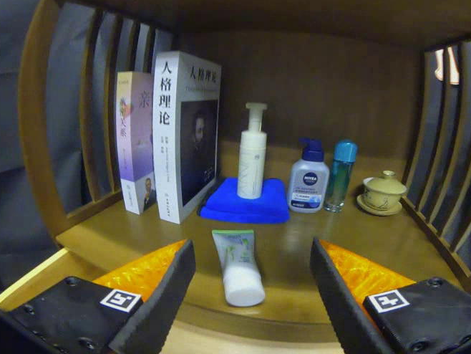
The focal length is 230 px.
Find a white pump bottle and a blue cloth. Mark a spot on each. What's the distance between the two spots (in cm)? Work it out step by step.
White pump bottle: pixel (250, 169), depth ≈ 36.1 cm
Blue cloth: pixel (228, 208), depth ≈ 33.3 cm
Difference across the image ≈ 7.2 cm
Depth difference = 36.1 − 33.3 = 2.8 cm
Distance = √(difference across the image² + depth difference²) = √(7.2² + 2.8²) = 7.7 cm
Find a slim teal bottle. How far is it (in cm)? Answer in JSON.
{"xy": [346, 150], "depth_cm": 33.3}
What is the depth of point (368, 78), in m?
0.387
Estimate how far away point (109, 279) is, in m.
0.078
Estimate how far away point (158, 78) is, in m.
0.267
